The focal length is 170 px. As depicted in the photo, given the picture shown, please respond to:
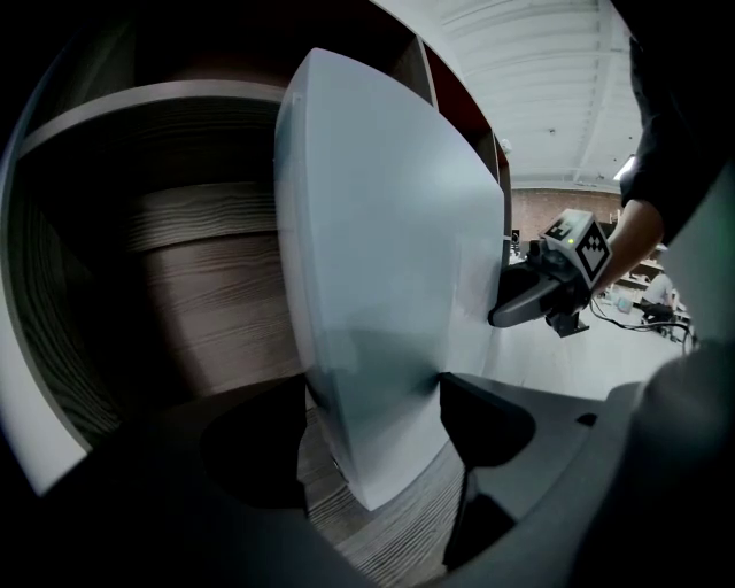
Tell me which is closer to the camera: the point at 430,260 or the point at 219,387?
the point at 430,260

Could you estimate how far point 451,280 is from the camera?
0.11 meters

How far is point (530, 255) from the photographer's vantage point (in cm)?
20.3

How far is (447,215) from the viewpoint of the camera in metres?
0.10

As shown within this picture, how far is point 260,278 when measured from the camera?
179 mm

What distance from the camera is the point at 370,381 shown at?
7.7 centimetres

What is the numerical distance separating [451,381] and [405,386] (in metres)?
0.03

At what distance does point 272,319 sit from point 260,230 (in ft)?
0.35

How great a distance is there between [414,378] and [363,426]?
0.04 metres

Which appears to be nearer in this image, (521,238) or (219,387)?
(219,387)

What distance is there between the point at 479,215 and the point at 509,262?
0.61m

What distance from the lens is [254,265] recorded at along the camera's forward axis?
6.77 inches

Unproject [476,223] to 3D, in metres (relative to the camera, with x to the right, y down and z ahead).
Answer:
(0.083, -0.056, 0.120)

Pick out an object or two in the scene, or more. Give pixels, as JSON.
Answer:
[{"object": "box", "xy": [380, 263]}]

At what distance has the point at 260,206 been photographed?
0.15 metres

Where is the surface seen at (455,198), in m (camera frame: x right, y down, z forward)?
(0.056, -0.063, 0.100)

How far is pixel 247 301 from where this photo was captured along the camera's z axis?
174 mm

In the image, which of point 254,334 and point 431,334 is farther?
point 254,334
